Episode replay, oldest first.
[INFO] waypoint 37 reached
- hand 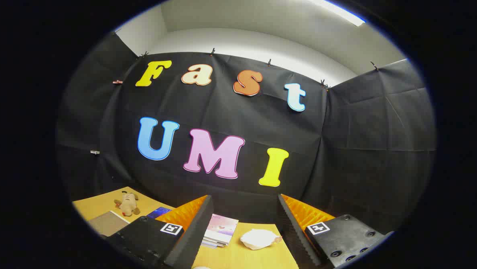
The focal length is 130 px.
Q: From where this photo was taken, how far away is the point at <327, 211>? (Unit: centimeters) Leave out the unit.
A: 59.6
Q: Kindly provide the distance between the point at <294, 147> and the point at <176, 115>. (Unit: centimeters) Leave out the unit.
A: 85.6
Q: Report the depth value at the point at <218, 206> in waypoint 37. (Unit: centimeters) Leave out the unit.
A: 73.3
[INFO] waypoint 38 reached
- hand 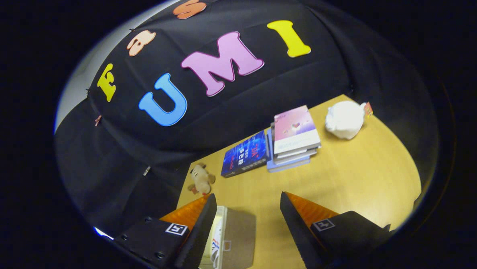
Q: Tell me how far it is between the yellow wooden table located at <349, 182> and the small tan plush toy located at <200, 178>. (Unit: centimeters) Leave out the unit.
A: 63.5
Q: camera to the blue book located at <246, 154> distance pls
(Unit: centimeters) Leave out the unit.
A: 56.5
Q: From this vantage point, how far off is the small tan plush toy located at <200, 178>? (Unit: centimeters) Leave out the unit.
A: 61.8
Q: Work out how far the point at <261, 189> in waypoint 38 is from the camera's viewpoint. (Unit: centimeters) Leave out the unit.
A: 43.7
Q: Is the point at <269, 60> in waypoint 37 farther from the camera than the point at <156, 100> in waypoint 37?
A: yep
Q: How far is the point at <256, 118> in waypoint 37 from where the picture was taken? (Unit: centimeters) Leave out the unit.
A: 86.1
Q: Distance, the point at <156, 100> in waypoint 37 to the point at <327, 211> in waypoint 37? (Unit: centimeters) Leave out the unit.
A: 156.2
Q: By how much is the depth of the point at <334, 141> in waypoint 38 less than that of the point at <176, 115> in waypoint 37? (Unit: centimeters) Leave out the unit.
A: 43.4
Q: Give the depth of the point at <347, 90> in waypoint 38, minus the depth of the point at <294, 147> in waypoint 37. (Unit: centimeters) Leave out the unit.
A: -28.7
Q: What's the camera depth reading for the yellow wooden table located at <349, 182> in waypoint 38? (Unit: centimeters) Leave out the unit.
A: 25.3
